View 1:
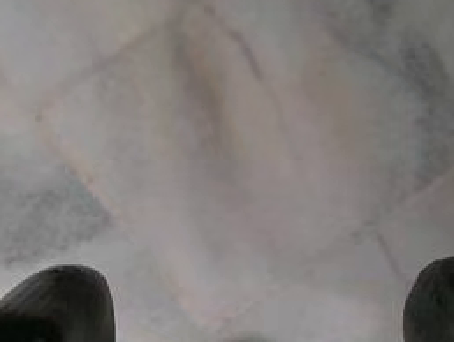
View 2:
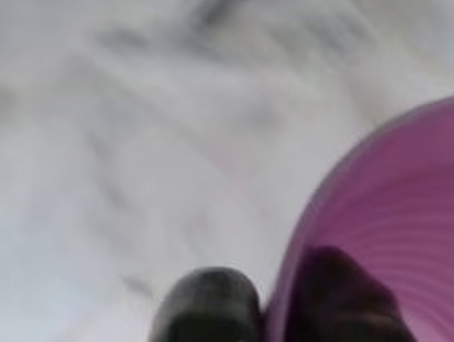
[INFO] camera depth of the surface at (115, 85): 102.5 centimeters
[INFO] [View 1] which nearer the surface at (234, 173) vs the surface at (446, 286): The surface at (446, 286)
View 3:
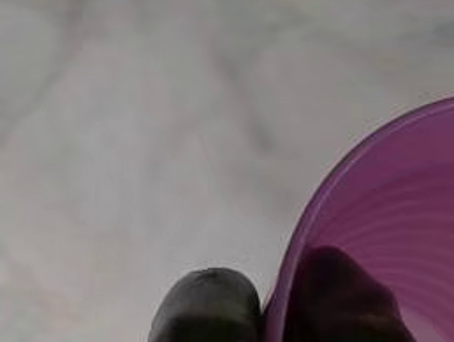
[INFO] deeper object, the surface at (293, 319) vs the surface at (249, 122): The surface at (249, 122)
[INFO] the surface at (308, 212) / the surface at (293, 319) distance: 1.8 centimeters
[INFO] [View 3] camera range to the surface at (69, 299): 76.4 centimeters
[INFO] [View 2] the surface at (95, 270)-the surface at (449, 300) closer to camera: The surface at (449, 300)
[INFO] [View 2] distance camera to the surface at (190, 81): 99.1 centimeters
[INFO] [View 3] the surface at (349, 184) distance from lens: 10.4 centimeters
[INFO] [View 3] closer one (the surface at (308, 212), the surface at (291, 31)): The surface at (308, 212)
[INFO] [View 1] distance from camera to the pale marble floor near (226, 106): 72.3 centimeters
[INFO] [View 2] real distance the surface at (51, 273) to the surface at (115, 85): 28.3 centimeters
